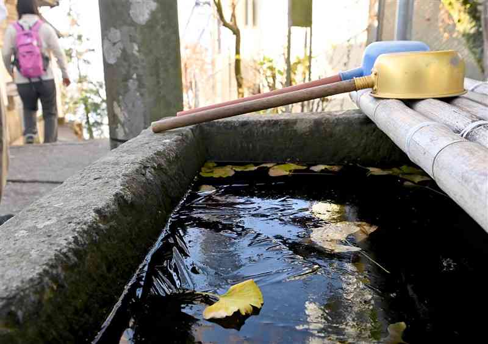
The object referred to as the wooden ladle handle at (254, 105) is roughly 288mm long.
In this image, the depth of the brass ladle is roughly 948mm.
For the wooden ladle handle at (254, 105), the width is 16mm.
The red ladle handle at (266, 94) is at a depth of 1048mm.
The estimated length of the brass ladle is 432mm.
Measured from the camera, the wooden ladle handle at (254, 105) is 956mm away.
